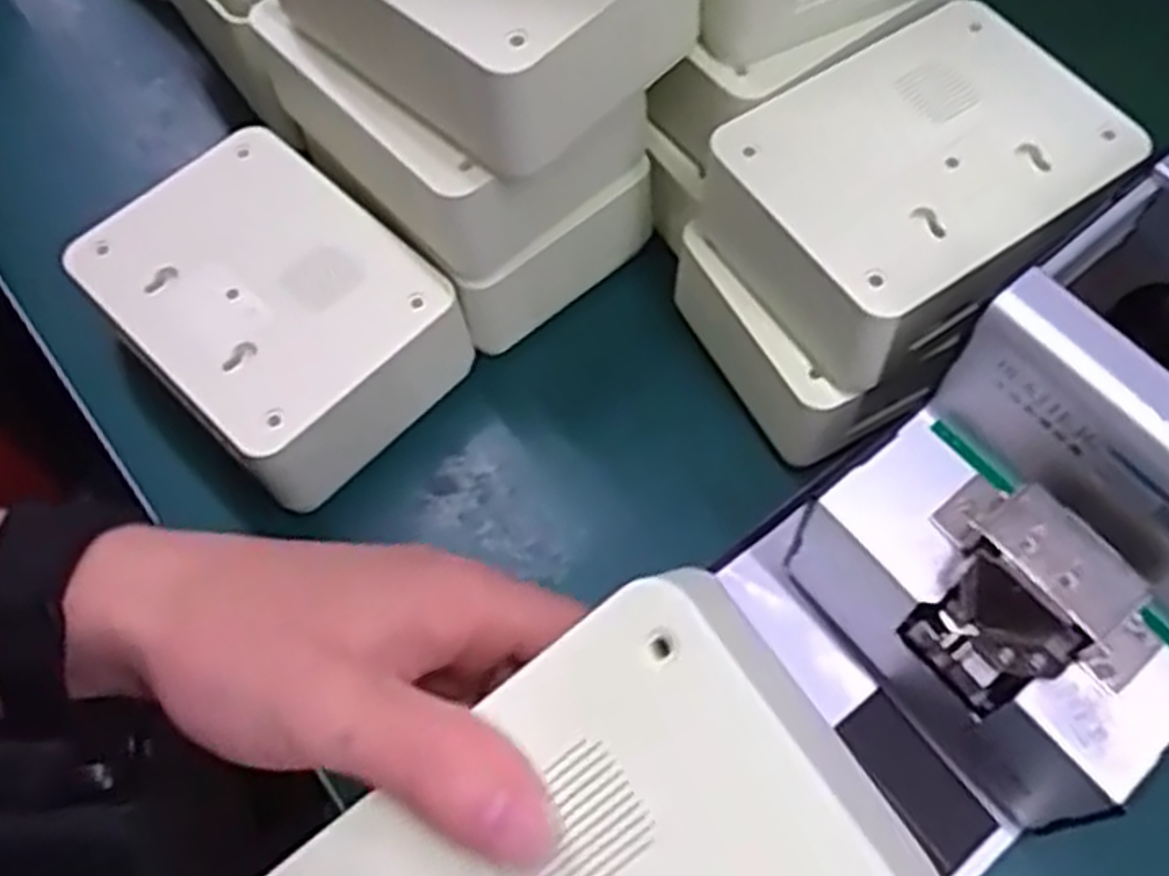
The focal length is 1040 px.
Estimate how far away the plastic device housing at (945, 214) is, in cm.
40.4
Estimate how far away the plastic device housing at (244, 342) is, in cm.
44.7
